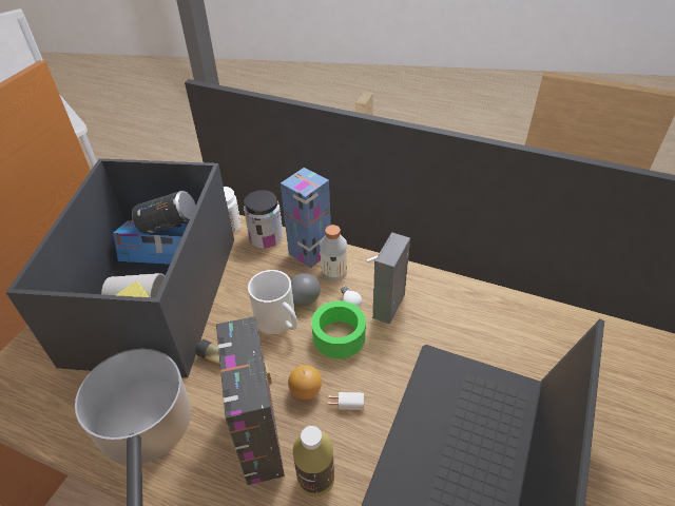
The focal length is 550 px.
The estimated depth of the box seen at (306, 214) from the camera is 112.2 centimeters.
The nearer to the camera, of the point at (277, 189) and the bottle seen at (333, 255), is the bottle seen at (333, 255).
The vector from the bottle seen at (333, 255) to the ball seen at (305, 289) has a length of 9.5 centimeters.
